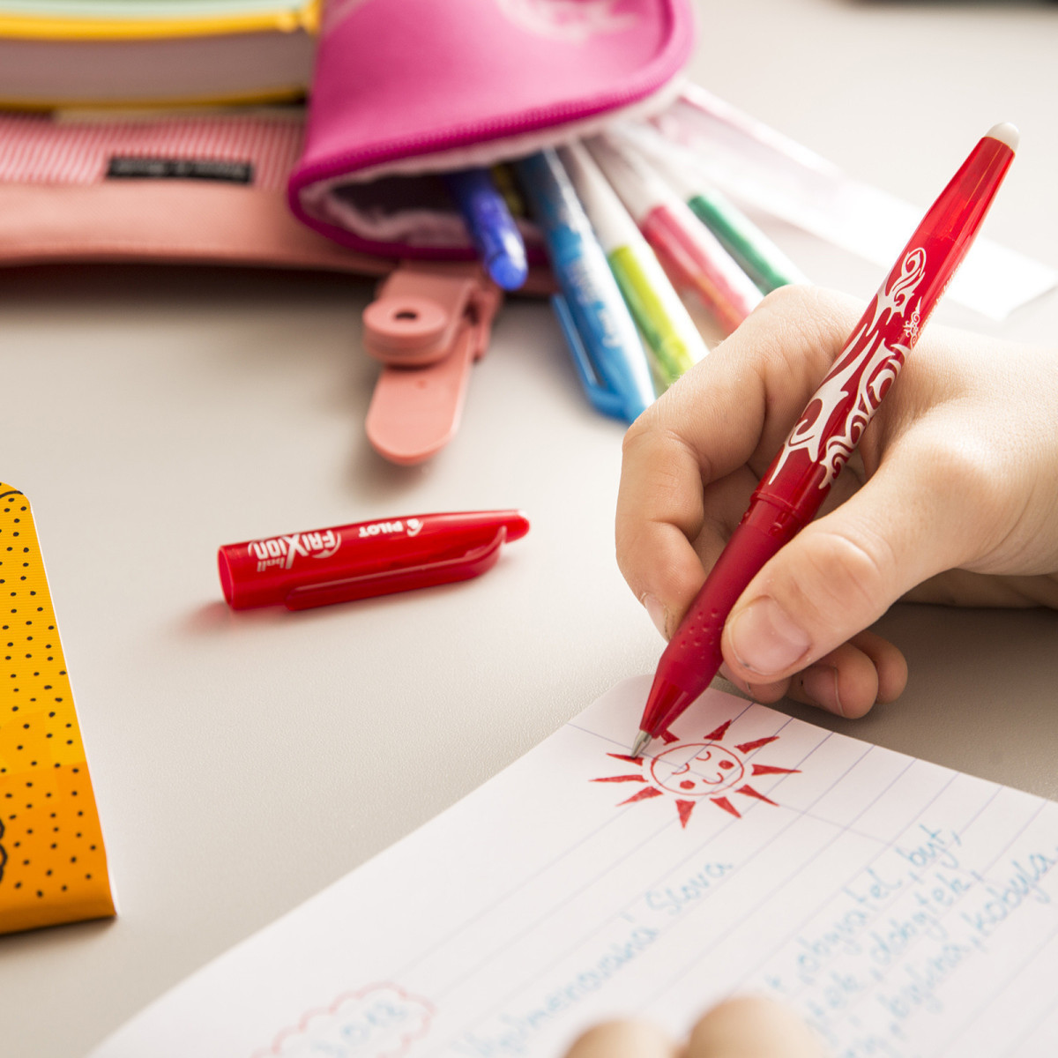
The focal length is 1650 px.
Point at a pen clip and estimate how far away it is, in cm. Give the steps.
Location: (406, 575)
Opposite edges: (284, 604), (506, 539)
Apparent span = √((506 - 284)² + (604 - 539)²) = 231 px
True span ≈ 4.4 cm
Distance from the camera = focal length · true span / apparent span = 1650 · 4.4 / 231 = 31.4 cm
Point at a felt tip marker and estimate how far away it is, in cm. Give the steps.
Location: (830, 424)
Opposite edges: (636, 755), (1009, 123)
Apparent span = √((1009 - 636)² + (755 - 123)²) = 734 px
True span ≈ 12.4 cm
Distance from the camera = focal length · true span / apparent span = 1650 · 12.4 / 734 = 27.9 cm
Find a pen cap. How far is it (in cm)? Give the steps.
Location: (363, 557)
Opposite edges: (221, 581), (528, 530)
Apparent span = √((528 - 221)² + (581 - 530)²) = 311 px
True span ≈ 5.9 cm
Distance from the camera = focal length · true span / apparent span = 1650 · 5.9 / 311 = 31.3 cm
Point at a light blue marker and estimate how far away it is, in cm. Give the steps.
Location: (586, 294)
Opposite edges: (535, 154), (630, 419)
Apparent span = √((630 - 535)² + (419 - 154)²) = 282 px
True span ≈ 6.5 cm
Distance from the camera = focal length · true span / apparent span = 1650 · 6.5 / 282 = 38.0 cm
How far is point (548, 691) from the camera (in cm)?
29.4
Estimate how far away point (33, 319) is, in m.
0.40
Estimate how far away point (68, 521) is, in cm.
33.4
